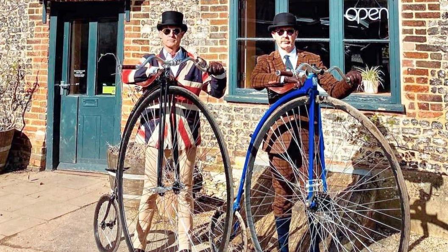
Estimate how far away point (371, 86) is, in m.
4.180
